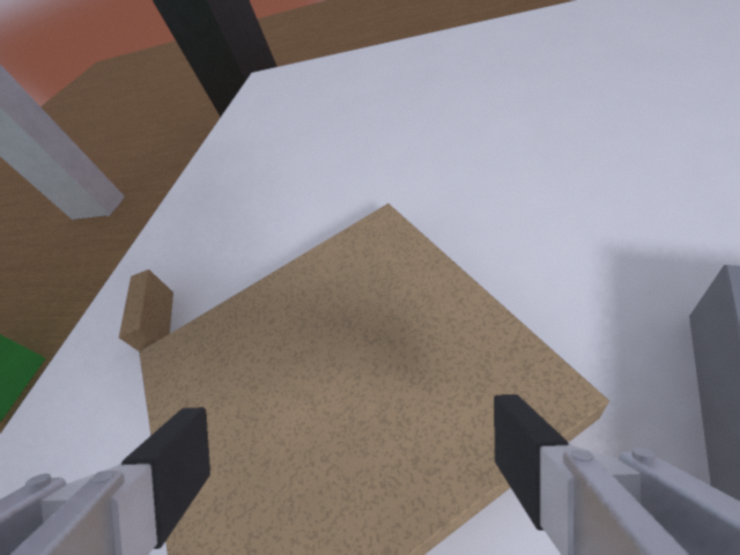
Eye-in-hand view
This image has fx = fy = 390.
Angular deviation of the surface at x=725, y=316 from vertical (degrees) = 0
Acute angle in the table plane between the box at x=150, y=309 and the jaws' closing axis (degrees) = 76
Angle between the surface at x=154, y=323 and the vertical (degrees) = 0
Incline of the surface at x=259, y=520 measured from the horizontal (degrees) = 0
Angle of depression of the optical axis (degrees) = 48
